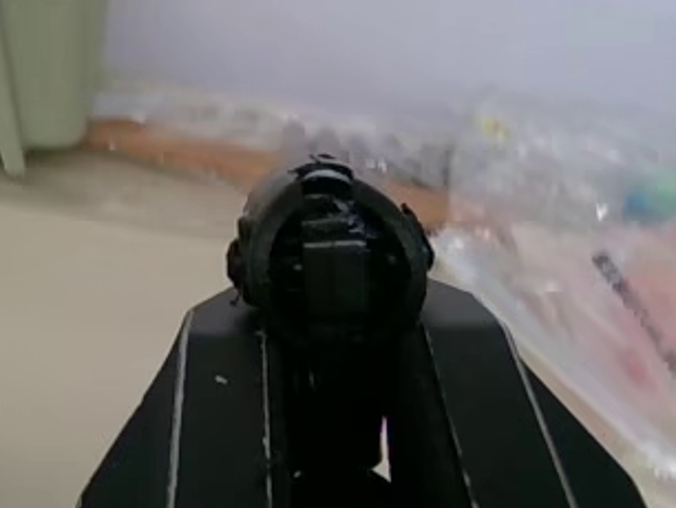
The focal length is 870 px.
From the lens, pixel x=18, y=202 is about 44.0 centimeters away.
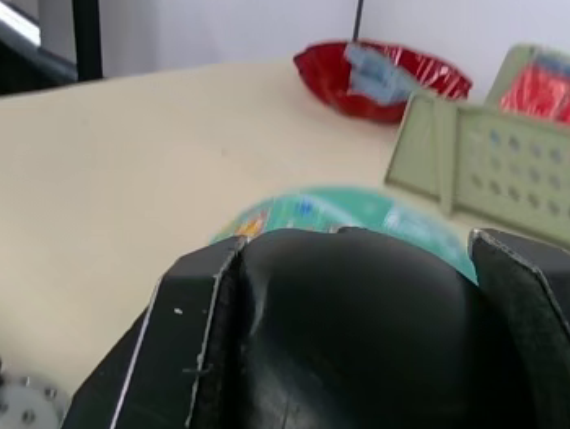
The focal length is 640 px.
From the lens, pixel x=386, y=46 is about 91.0 centimeters away.
